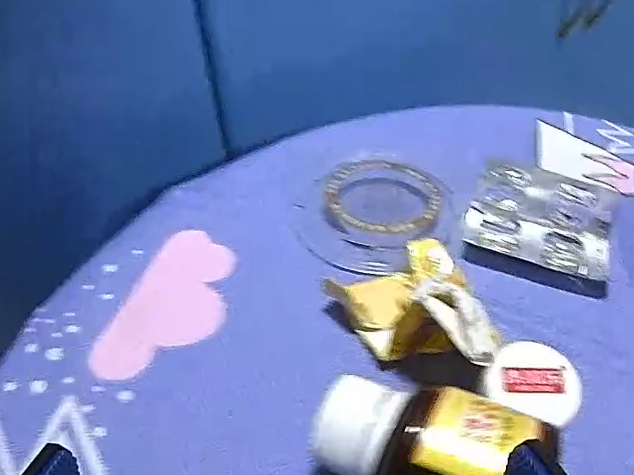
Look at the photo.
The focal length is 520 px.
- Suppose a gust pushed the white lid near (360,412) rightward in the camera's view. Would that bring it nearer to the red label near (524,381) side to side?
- yes
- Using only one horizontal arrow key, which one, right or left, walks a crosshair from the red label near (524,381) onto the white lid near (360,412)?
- left
